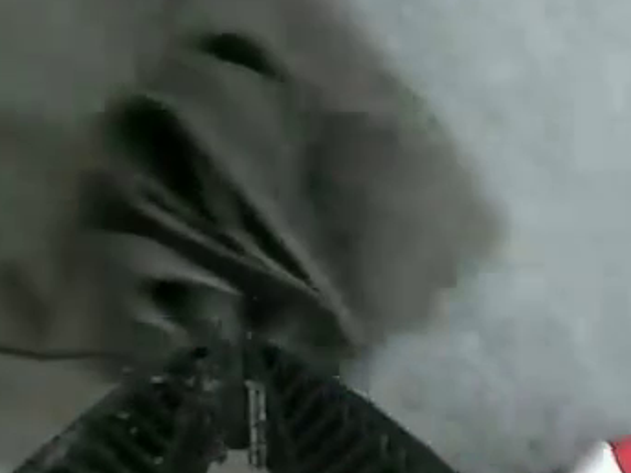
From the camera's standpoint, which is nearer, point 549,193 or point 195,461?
point 195,461

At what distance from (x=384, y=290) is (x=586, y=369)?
0.071m

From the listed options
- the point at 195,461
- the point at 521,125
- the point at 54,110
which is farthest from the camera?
the point at 521,125

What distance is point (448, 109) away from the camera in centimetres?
24.3

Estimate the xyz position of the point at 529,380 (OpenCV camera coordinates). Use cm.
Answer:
(6.5, 4.4, 25.4)

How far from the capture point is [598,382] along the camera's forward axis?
257 millimetres

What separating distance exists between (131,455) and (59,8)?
0.141 meters

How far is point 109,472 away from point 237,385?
0.028 meters

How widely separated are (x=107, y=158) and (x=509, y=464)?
15.0 cm

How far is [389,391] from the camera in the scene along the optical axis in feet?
0.809

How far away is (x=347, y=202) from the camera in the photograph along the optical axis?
0.230 m

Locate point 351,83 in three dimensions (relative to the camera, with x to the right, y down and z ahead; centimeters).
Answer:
(1.0, -4.3, 23.3)

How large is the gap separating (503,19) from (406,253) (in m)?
0.074

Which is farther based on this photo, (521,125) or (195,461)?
(521,125)

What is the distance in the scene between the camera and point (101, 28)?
211mm

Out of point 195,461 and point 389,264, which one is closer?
point 195,461

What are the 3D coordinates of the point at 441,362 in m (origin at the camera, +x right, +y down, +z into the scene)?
(0.037, 0.038, 0.249)

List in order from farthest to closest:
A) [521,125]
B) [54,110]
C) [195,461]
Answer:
1. [521,125]
2. [54,110]
3. [195,461]

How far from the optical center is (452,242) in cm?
24.6

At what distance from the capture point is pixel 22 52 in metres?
0.205

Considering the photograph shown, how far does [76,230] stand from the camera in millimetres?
208

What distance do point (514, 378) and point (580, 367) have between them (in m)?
0.021

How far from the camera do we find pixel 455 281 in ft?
0.811
